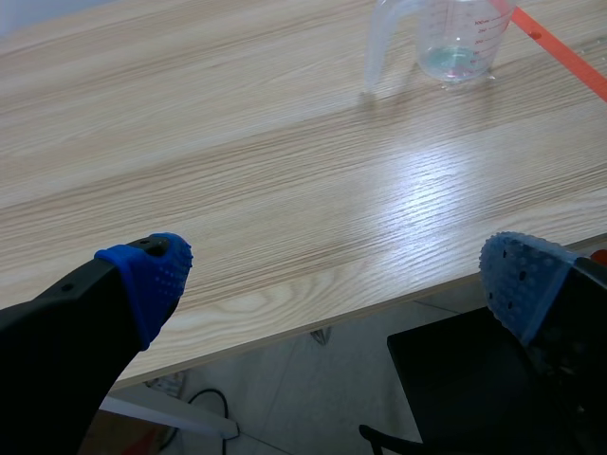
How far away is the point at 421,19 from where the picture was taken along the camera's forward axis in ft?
1.050

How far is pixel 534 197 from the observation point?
281mm

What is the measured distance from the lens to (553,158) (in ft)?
0.974

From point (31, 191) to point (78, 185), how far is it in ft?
0.165

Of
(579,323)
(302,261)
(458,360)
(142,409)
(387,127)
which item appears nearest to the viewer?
(579,323)

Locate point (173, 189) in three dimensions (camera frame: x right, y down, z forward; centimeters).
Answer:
(-12.2, -4.2, 34.0)

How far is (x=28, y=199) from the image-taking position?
0.362 m

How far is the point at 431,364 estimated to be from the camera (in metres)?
0.443

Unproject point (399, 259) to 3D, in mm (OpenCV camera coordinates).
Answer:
(68, 18, 270)

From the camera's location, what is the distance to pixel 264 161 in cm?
34.1

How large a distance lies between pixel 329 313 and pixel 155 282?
17.7 cm

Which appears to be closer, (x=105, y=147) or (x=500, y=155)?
(x=500, y=155)

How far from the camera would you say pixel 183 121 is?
387mm

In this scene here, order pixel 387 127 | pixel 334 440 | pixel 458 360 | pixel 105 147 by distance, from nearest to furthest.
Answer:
pixel 387 127
pixel 105 147
pixel 458 360
pixel 334 440

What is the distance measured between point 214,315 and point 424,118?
0.821ft

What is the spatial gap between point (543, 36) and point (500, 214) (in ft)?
0.755

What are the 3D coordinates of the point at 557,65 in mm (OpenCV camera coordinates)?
(238, -161, 350)

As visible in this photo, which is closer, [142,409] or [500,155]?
[500,155]

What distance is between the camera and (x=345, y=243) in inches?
11.19

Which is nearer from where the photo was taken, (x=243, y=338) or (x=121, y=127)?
(x=243, y=338)

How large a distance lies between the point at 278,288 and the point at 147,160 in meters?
0.199

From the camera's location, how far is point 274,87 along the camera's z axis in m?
0.395

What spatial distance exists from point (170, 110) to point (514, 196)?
0.345m
